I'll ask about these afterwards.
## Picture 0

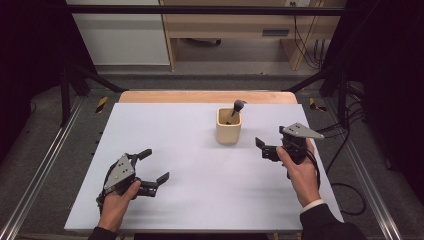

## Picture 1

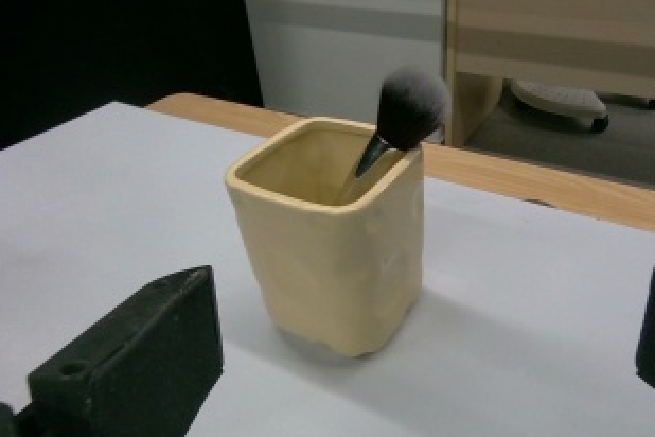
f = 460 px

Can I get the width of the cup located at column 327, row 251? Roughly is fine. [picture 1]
4 inches

